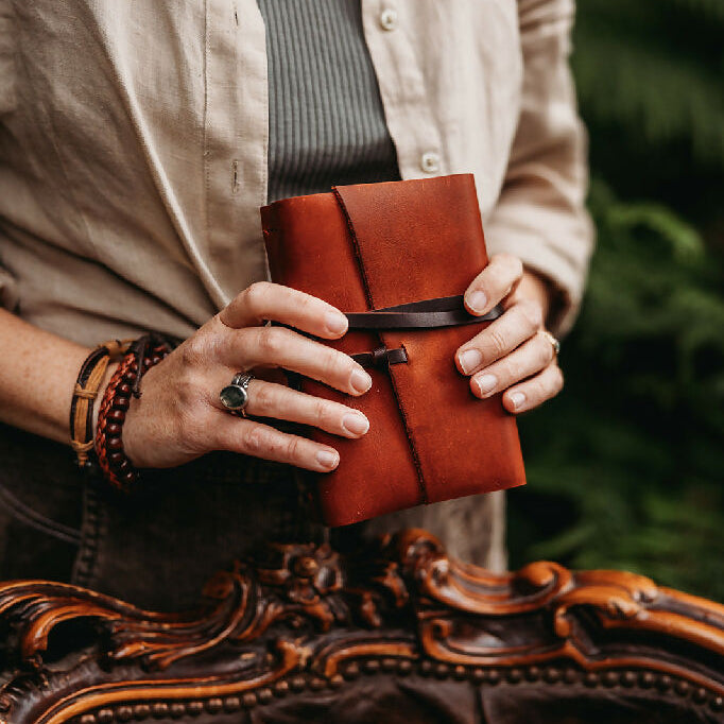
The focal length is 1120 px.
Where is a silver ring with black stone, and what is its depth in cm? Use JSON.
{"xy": [237, 394], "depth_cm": 56.3}
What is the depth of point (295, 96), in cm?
62.1
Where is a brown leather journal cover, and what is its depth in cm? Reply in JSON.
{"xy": [424, 388], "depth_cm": 55.8}
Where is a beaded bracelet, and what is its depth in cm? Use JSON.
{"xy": [120, 407], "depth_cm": 61.0}
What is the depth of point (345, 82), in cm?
63.9
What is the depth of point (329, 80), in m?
0.633
